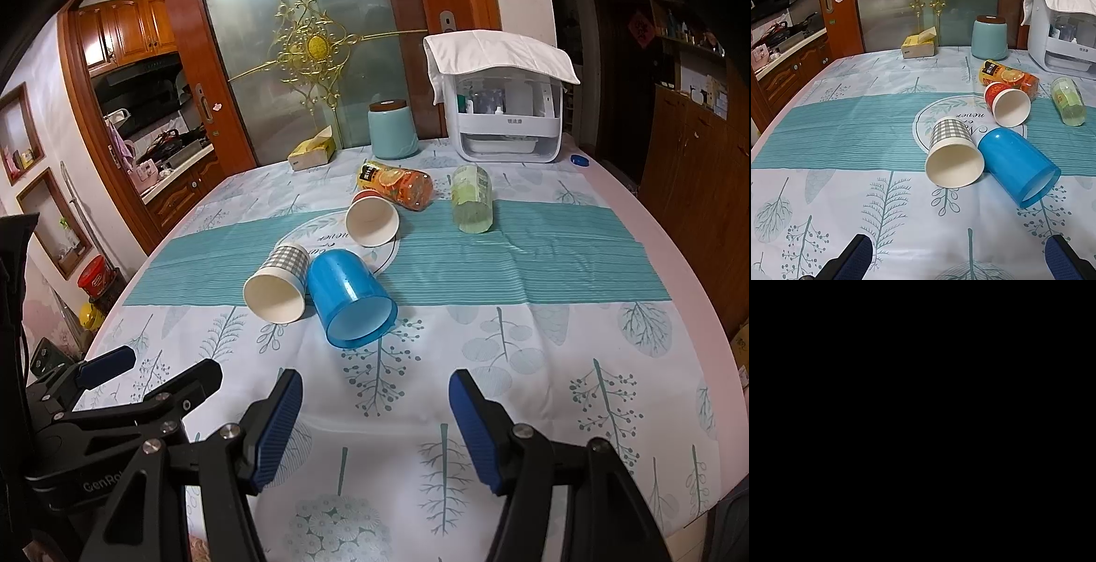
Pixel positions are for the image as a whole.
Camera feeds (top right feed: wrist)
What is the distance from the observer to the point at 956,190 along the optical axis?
27.4cm

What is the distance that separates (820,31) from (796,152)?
180.1 centimetres

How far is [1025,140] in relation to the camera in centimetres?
25.5

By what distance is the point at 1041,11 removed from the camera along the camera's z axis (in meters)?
0.46

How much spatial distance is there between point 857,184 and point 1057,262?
0.28m

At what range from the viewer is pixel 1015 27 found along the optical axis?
690 millimetres

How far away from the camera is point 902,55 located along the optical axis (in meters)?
0.66

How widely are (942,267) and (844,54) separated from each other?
2.863 ft

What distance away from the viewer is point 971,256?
0.20m

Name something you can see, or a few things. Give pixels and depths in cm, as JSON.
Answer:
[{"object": "blue plastic cup", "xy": [1015, 164], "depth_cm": 23.2}, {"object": "grey checked paper cup", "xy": [952, 153], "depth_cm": 25.4}, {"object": "green bottle", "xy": [1068, 101], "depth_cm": 33.5}, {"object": "teal canister", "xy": [990, 36], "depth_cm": 55.5}, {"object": "red paper cup", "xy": [1006, 103], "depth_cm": 34.0}, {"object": "orange juice bottle", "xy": [1008, 77], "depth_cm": 41.0}]

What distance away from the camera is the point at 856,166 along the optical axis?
1.080 ft

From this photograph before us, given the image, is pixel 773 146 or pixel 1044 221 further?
pixel 773 146

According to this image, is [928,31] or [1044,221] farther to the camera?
[928,31]

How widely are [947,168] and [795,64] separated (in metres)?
1.67

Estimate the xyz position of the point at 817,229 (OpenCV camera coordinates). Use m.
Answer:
(-0.151, 0.114, 0.251)

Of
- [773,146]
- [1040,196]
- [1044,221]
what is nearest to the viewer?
[1044,221]

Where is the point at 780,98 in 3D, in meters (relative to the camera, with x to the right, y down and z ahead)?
(-1.004, -0.331, 1.241)

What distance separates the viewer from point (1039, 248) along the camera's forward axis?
0.20 meters
